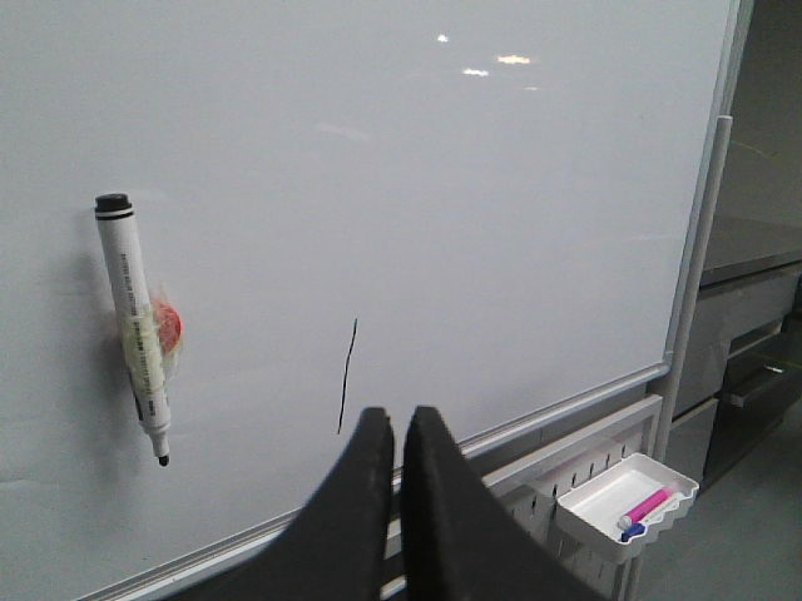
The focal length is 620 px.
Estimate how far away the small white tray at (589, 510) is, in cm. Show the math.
True span ≈ 9.4 cm
Edges: (601, 473), (656, 538)
Span in pixels = √((656 - 601)² + (538 - 473)²) = 85 px
Depth = focal length · true span / span in pixels = 620 · 9.4 / 85 = 68.6 cm
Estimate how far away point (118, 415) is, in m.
0.307
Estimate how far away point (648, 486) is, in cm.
76.0
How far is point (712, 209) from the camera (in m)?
0.749
